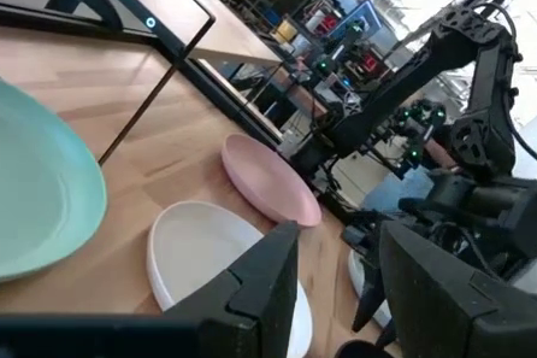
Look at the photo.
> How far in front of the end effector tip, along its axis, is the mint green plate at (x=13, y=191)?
About 6.5 in, forward only.
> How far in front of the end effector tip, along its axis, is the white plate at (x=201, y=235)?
About 10.3 in, forward only.
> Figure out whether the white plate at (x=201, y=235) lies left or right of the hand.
For the white plate at (x=201, y=235), it's left.
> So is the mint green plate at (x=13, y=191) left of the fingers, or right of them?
The answer is left.
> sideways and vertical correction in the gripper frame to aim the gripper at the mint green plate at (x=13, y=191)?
Move 9.0 in to the left and 2.2 in down.
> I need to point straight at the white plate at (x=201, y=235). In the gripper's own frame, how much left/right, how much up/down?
Aligning the claw with the white plate at (x=201, y=235) in gripper coordinates takes 4.9 in to the left and 5.8 in down.
